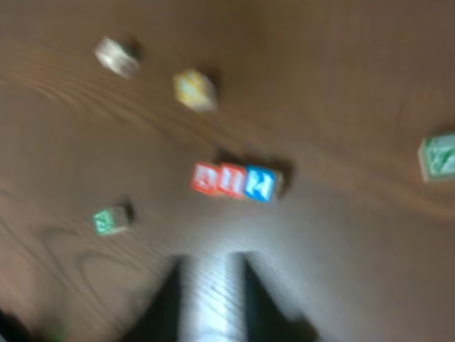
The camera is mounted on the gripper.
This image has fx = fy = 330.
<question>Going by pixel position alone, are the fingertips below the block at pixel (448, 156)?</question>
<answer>Yes</answer>
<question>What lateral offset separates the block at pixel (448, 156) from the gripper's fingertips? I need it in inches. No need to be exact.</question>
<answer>Right by 7 in</answer>
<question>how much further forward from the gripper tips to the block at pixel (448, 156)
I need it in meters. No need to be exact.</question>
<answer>0.17 m</answer>
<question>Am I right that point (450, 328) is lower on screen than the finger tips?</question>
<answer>Yes</answer>
